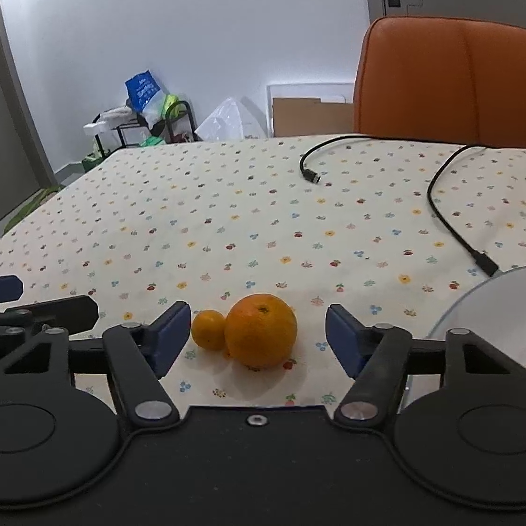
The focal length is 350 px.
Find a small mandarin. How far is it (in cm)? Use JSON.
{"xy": [208, 329], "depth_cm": 19.9}
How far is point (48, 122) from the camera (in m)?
2.37
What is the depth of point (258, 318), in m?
0.18
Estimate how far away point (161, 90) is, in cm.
182.9
